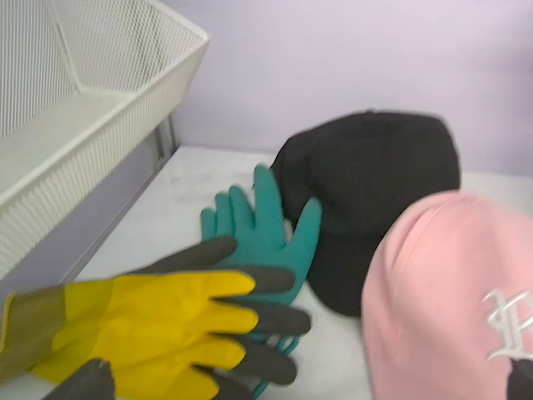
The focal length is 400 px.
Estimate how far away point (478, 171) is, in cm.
53.3
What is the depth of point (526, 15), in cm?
43.8
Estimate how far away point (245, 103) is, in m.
0.546
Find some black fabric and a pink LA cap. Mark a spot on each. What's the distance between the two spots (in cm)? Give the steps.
Black fabric: at (372, 160), depth ≈ 38.2 cm
Pink LA cap: at (478, 293), depth ≈ 26.6 cm
Difference across the image ≈ 9.9 cm
Depth difference = 38.2 − 26.6 = 11.6 cm
Total distance = √(difference across the image² + depth difference²) = √(9.9² + 11.6²) = 15.3 cm
